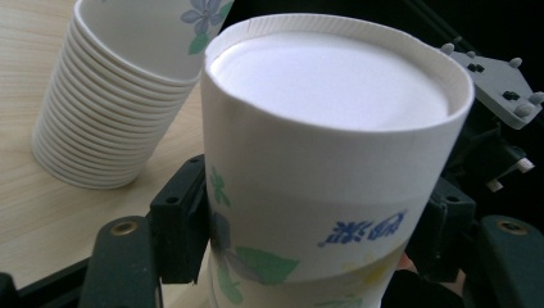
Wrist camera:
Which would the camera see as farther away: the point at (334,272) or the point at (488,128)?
point at (488,128)

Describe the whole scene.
A white paper cup with blue lettering and green leaves is held between black gripper fingers. A stack of similar cups is on a pale wooden surface to the left. The background on the right is dark, with a light-coloured part that has small knobs on it.

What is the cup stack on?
The stack of cups is on a pale wooden surface.

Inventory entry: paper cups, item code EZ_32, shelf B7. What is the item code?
EZ_32

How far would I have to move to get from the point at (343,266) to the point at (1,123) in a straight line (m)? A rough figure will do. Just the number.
0.23

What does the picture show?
A black gripper holds a white paper cup with a printed floral design, near a stack of similar cups.

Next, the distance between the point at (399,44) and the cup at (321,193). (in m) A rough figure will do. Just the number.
0.05

